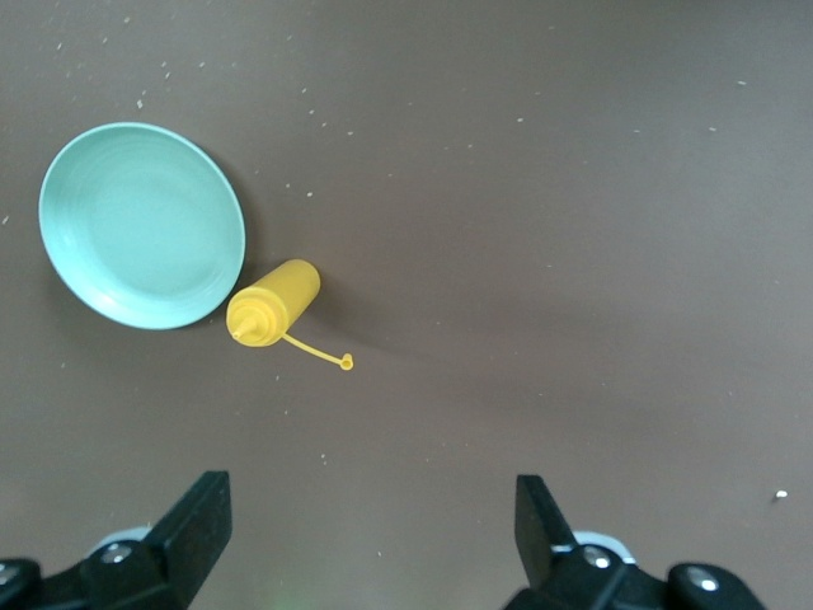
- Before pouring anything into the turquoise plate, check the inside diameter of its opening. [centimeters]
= 18.7
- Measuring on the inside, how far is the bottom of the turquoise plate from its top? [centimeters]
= 2.1
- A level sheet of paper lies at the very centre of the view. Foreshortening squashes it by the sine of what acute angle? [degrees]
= 74
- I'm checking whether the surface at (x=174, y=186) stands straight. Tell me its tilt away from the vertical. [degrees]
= 85
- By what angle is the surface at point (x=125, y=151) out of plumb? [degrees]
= 67
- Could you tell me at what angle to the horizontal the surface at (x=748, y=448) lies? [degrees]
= 0
